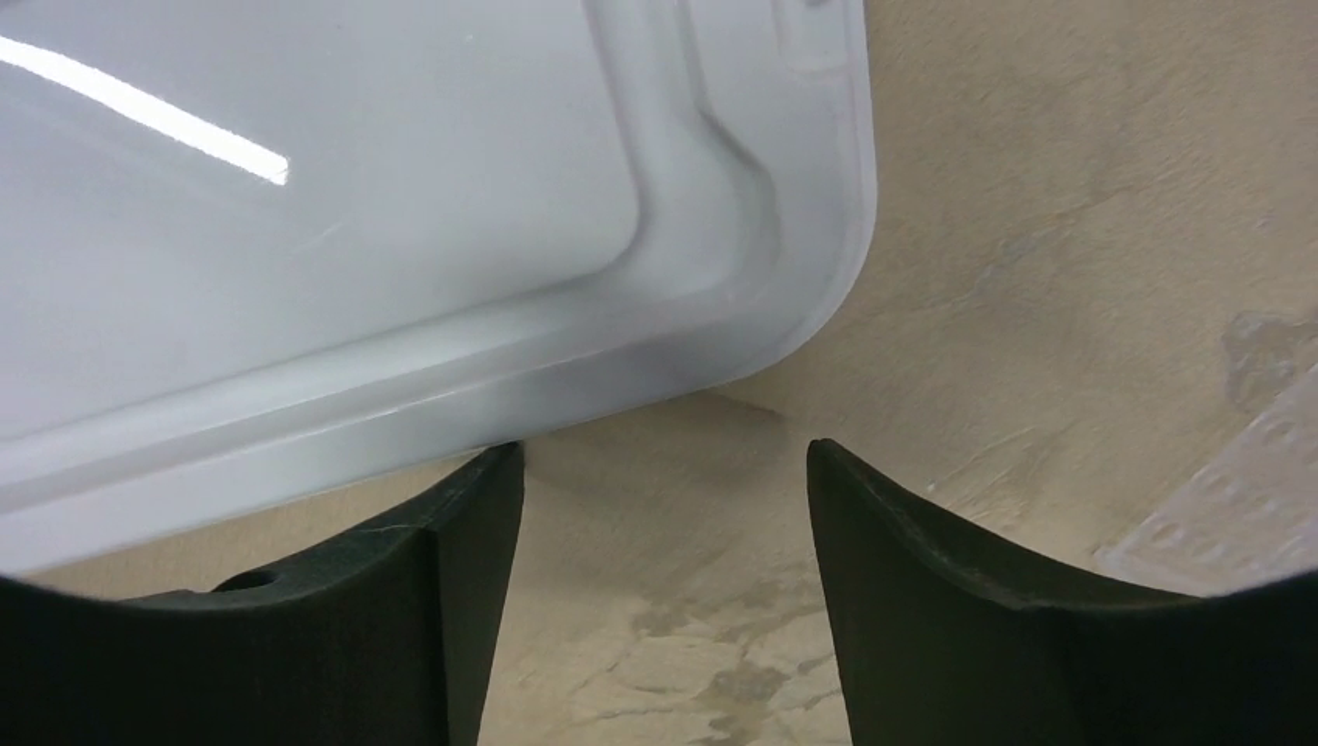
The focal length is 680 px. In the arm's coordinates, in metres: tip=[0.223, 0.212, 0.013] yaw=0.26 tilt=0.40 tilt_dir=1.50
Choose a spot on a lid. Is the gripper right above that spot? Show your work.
Lid: at (404, 229)
Where the gripper would land: (660, 435)
Offset right in the picture ≈ -0.047 m
Offset up in the picture ≈ 0.051 m
Picture right, in the arm's axes = (cos(yaw), sin(yaw)) = (cos(0.26), sin(0.26)) = (0.966, 0.257)
Picture up, in the arm's axes = (-sin(yaw), cos(yaw)) = (-0.257, 0.966)
Move = offset right · picture right + offset up · picture up = -0.047 · (0.966, 0.257) + 0.051 · (-0.257, 0.966) = (-0.059, 0.037) m
New position = tip + move = (0.223, 0.212) + (-0.059, 0.037) = (0.164, 0.249) m
Length of the move = √((-0.059)² + 0.037²) = 0.070 m
Lined up (within 0.02 m)? 0.070 ≥ 0.02, so no
